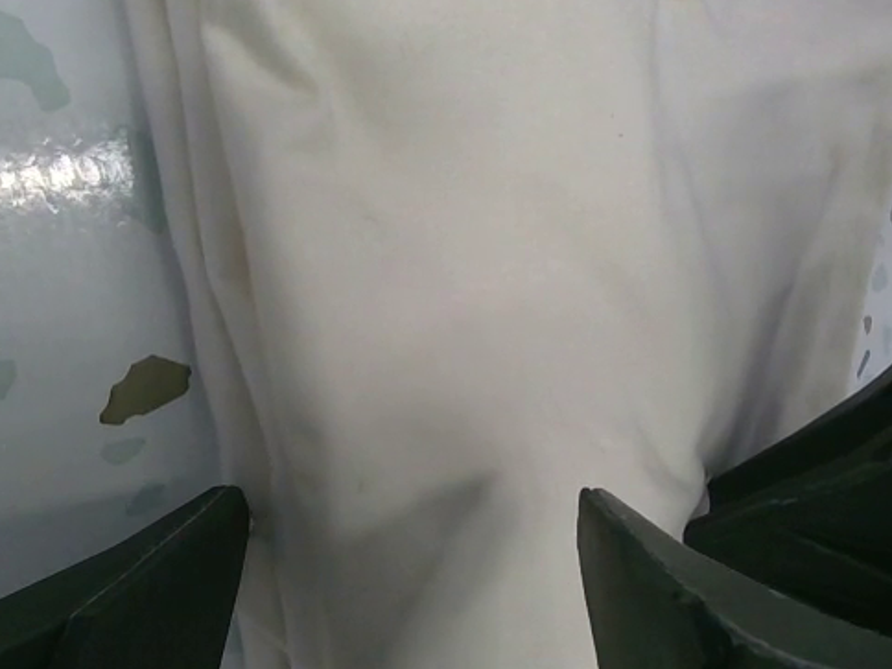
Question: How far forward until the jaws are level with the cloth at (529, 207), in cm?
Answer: 5.9

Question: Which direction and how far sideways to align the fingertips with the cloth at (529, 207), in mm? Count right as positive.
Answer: 27

